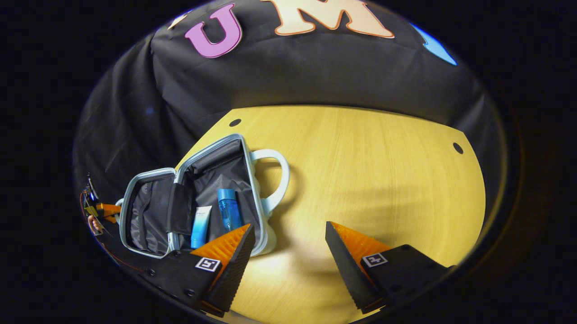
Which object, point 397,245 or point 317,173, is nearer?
point 397,245

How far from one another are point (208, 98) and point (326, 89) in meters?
0.612

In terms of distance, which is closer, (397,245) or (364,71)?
(397,245)

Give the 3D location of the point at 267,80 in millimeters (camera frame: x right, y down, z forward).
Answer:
(-82, -378, 464)

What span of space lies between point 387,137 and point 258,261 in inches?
19.49

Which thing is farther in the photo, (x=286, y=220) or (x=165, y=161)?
(x=165, y=161)

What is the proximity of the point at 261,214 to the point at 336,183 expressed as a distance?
184 mm

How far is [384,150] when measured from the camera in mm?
333

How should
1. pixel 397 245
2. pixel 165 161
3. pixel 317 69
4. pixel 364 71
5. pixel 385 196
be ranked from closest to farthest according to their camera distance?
pixel 397 245 → pixel 385 196 → pixel 364 71 → pixel 317 69 → pixel 165 161

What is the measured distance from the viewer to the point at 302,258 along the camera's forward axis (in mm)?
219

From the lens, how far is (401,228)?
19.9 cm

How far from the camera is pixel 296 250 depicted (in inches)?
9.13

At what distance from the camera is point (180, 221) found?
0.760 feet

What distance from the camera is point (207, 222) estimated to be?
0.274 metres

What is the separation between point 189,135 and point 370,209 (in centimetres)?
112.7

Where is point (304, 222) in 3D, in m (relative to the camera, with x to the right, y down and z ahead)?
(0.031, 0.124, 0.268)

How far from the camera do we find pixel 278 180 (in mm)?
346

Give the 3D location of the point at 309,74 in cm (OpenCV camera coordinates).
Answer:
(6.9, -35.8, 39.6)

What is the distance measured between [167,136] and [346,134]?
1.061 meters

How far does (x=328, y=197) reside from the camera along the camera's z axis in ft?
0.954

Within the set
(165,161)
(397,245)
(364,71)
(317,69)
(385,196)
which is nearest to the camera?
(397,245)

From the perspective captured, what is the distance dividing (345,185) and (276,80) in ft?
1.561

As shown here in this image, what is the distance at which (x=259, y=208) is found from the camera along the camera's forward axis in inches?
8.51
